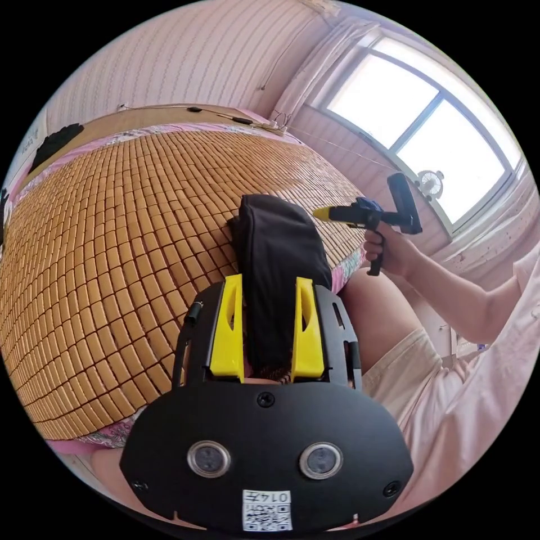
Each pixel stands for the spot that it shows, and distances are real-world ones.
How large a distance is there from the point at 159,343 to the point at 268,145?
917 mm

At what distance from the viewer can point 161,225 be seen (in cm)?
23.8

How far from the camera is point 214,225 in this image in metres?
0.29

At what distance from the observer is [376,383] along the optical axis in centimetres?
20.7

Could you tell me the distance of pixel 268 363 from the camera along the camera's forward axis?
21.5cm

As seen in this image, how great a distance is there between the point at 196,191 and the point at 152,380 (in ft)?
1.22

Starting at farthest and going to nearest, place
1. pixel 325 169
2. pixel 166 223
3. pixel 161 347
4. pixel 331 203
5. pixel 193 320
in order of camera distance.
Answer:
pixel 325 169, pixel 331 203, pixel 166 223, pixel 161 347, pixel 193 320

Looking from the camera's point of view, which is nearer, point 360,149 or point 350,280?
point 350,280

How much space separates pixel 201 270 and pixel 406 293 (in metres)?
1.75

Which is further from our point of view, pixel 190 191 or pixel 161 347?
pixel 190 191

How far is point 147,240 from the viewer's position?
21.5 centimetres

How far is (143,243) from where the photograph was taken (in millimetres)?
210

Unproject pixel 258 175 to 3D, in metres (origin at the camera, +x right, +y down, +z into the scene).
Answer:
(-0.044, -0.321, 0.448)

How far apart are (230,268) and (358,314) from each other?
305mm

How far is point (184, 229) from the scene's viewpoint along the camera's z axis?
25.5cm

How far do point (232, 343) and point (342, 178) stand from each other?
117.4cm

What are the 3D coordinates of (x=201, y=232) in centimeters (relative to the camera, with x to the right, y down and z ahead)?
(-12.9, -8.0, 26.7)

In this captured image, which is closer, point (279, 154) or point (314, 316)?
point (314, 316)

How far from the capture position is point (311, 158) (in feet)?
2.75

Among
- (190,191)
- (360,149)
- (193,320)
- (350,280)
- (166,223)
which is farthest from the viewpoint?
(360,149)

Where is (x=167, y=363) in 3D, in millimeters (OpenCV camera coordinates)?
(-134, 111, 158)

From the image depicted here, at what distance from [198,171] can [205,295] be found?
0.42 meters

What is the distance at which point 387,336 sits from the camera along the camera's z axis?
257mm
